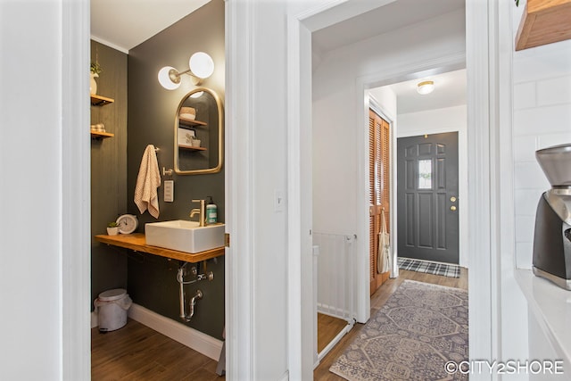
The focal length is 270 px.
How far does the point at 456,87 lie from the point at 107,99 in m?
3.82

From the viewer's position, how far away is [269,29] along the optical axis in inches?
54.1

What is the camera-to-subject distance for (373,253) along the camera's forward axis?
9.74 feet

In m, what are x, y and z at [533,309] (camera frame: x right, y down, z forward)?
(0.65, 0.31, 0.71)

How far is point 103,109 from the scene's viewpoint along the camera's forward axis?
246 cm

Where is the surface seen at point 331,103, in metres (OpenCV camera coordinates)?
(0.44, -0.84, 2.60)

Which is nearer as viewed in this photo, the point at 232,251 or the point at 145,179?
the point at 232,251

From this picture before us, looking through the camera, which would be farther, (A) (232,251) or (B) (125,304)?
(B) (125,304)

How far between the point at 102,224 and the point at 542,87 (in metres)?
3.03

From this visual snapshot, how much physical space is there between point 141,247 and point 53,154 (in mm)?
1451

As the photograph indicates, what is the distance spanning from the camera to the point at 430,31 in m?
2.04

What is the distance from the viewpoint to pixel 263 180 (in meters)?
1.33

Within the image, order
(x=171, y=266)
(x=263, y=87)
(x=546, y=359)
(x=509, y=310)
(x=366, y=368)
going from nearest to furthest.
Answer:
(x=546, y=359), (x=509, y=310), (x=263, y=87), (x=366, y=368), (x=171, y=266)

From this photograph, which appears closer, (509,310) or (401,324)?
(509,310)

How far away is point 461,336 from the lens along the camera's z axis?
6.95ft

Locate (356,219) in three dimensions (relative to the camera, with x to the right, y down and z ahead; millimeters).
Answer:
(640, 258, 2441)

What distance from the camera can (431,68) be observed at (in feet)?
6.69

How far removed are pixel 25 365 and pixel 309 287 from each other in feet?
3.96

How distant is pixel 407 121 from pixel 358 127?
2541 mm

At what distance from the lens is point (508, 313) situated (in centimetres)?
99

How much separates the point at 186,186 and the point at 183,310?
3.07ft

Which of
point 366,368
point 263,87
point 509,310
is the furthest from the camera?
point 366,368

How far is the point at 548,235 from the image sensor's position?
0.76 metres
